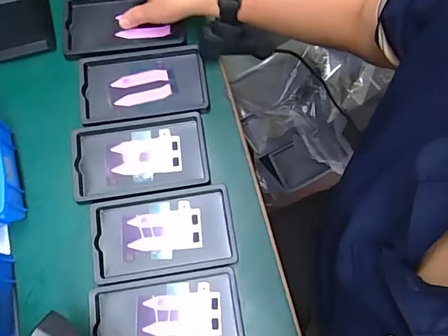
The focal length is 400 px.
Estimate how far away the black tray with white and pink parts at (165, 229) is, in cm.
46.5
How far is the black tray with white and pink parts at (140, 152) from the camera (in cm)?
49.1
